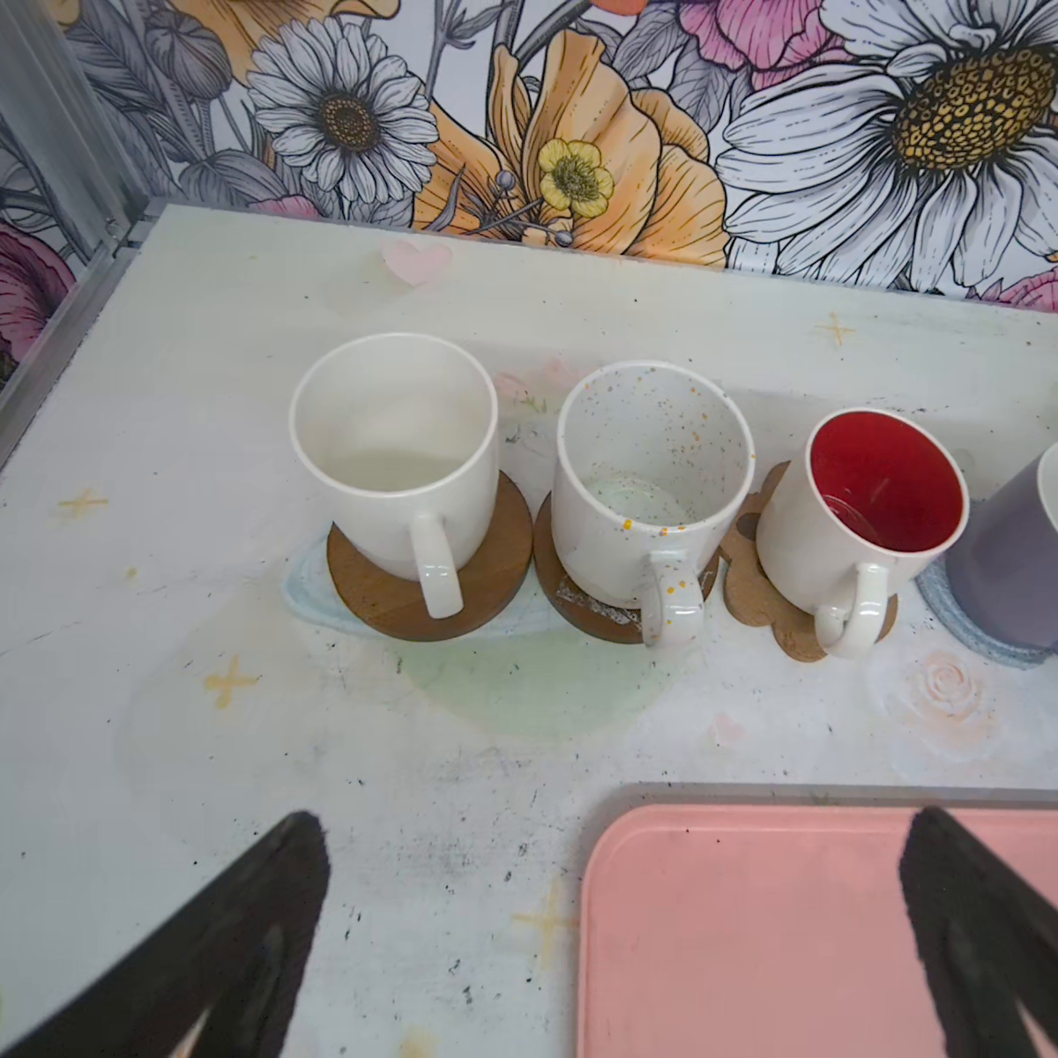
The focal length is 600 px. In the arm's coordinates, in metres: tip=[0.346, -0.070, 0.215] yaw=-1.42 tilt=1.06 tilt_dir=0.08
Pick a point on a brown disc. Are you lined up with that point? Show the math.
Brown disc: at (589, 614)
Where the gripper would land if lowered vertically: (554, 909)
Gap right in the picture ≈ 0.011 m
Gap up in the picture ≈ 0.125 m
Picture right, in the arm's axes = (cos(yaw), sin(yaw)) = (cos(-1.42), sin(-1.42)) = (0.150, -0.989)
Picture up, in the arm's axes = (-sin(yaw), cos(yaw)) = (0.989, 0.150)
Move = gap right × picture right + gap up × picture up = 0.011 × (0.150, -0.989) + 0.125 × (0.989, 0.150) = (0.125, 0.008) m
Target = tip + move = (0.346, -0.070) + (0.125, 0.008) = (0.471, -0.062) m
Distance to move = √(0.125² + 0.008²) = 0.125 m
Lined up (within 0.02 m)? 0.125 ≥ 0.02, so no
